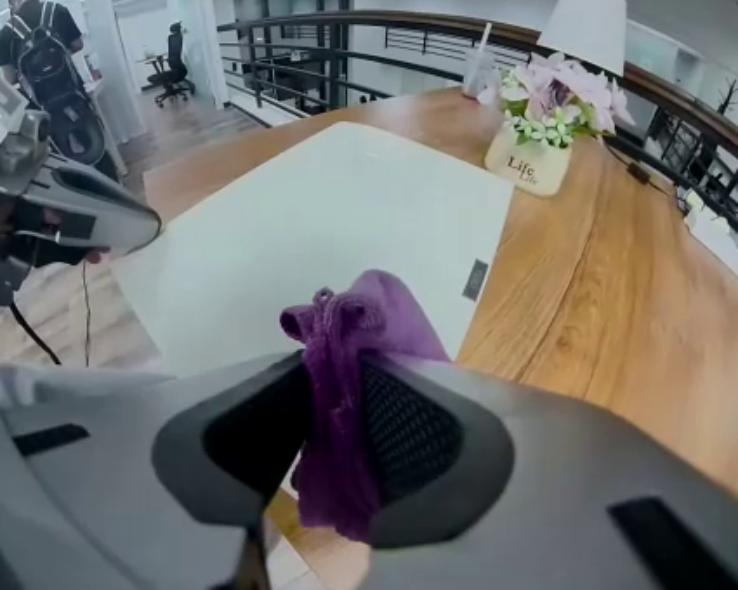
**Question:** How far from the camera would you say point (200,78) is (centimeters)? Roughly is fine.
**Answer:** around 228 centimeters

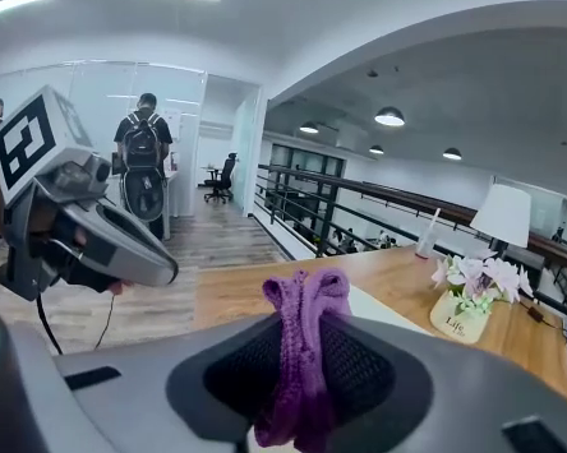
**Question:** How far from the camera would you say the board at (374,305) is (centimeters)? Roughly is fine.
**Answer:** around 31 centimeters

